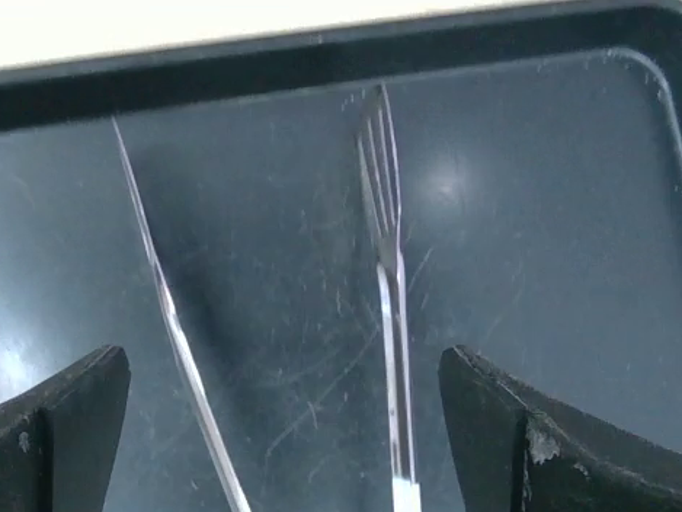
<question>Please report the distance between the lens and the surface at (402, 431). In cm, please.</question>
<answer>Roughly 25.3 cm</answer>
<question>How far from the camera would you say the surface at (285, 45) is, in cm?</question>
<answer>Roughly 24.8 cm</answer>
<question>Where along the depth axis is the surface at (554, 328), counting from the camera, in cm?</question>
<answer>Roughly 27.4 cm</answer>
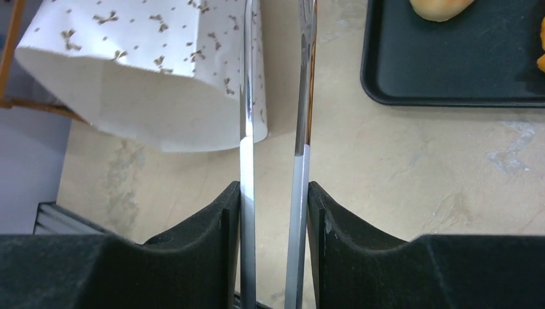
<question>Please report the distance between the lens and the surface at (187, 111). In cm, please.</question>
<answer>Roughly 30.0 cm</answer>
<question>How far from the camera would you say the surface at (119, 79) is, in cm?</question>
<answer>Roughly 25.2 cm</answer>
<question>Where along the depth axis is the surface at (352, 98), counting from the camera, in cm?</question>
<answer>Roughly 34.7 cm</answer>
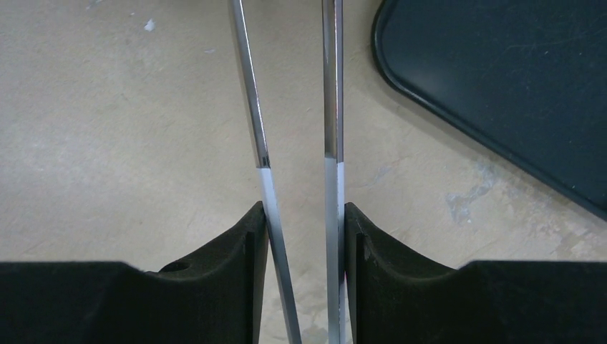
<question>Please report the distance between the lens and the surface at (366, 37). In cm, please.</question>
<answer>Roughly 22.0 cm</answer>
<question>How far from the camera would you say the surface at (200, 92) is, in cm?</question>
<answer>Roughly 20.2 cm</answer>
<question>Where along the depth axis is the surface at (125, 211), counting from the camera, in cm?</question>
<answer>Roughly 20.7 cm</answer>
